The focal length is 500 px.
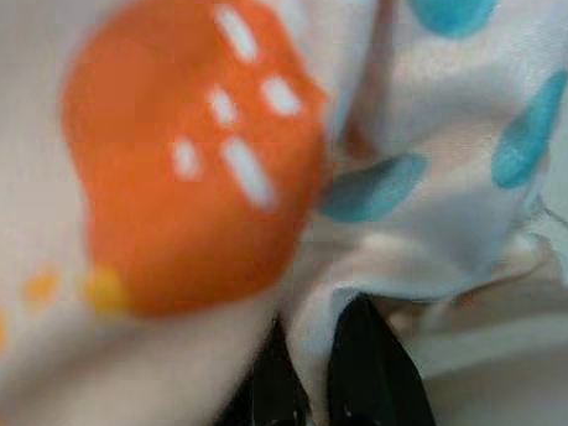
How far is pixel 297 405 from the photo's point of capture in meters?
0.08

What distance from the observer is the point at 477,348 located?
0.10m

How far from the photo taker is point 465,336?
0.332 ft

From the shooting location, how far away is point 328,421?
0.255 feet

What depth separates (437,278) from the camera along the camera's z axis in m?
0.09
